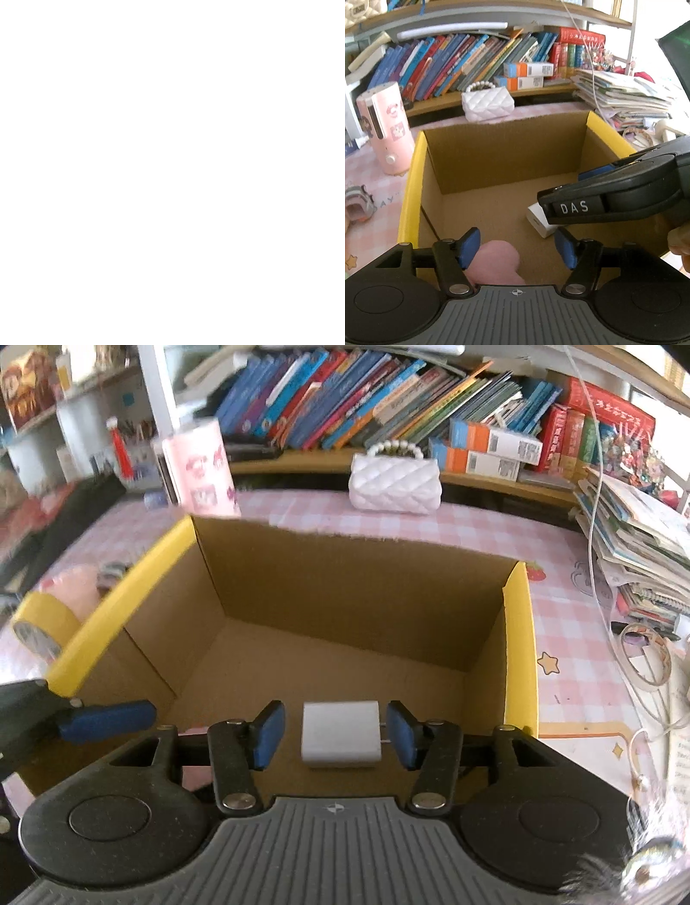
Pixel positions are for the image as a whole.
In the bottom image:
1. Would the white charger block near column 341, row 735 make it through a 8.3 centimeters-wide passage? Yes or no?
Yes.
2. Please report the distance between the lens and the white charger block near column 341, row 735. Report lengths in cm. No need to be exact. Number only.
20
